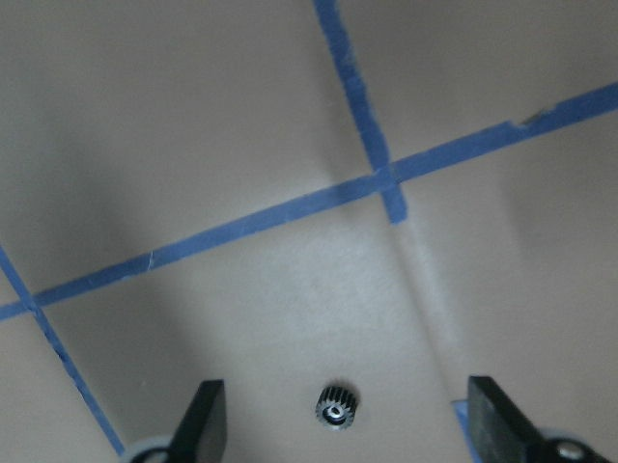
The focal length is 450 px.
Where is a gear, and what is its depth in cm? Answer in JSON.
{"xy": [335, 409], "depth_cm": 24.9}
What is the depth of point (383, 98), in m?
0.189
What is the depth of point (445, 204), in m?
0.199
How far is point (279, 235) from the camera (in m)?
0.224
